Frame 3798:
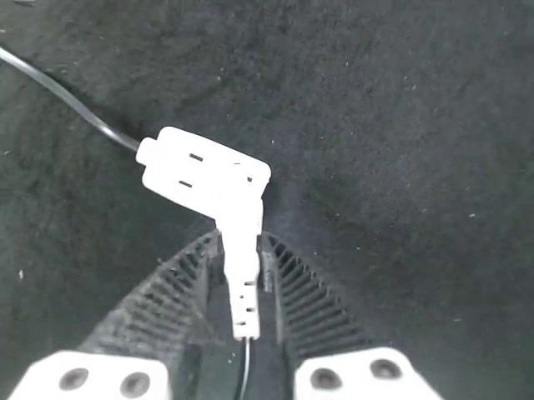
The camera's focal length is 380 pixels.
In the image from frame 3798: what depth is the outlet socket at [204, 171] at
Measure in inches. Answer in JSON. {"answer_in": 6.0}
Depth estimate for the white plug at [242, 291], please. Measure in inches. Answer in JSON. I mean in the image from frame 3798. {"answer_in": 4.7}
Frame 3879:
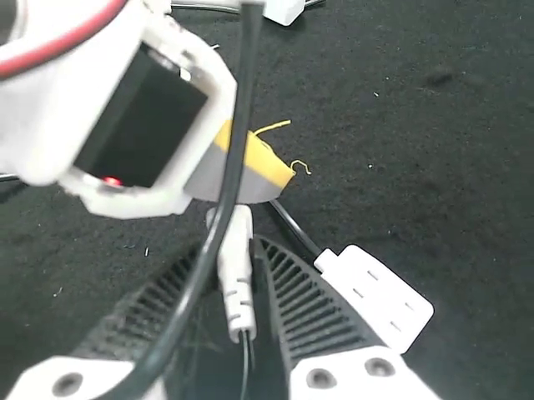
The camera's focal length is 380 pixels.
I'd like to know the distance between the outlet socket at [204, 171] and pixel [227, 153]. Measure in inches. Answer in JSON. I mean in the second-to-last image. {"answer_in": 0.5}
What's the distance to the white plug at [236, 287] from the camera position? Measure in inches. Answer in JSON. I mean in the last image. {"answer_in": 4.5}
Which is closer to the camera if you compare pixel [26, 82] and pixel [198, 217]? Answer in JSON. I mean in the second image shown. {"answer": "pixel [26, 82]"}
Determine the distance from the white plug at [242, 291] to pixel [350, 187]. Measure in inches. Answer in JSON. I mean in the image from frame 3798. {"answer_in": 3.1}
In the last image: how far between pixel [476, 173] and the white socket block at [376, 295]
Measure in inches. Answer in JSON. {"answer_in": 4.6}
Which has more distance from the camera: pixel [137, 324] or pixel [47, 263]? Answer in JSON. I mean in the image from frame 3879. {"answer": "pixel [47, 263]"}
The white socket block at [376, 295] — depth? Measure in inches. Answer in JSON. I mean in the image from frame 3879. {"answer_in": 6.9}
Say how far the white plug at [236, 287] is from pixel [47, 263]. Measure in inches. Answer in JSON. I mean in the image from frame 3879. {"answer_in": 5.4}
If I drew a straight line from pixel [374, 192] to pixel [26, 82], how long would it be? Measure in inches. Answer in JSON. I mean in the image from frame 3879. {"answer_in": 7.5}
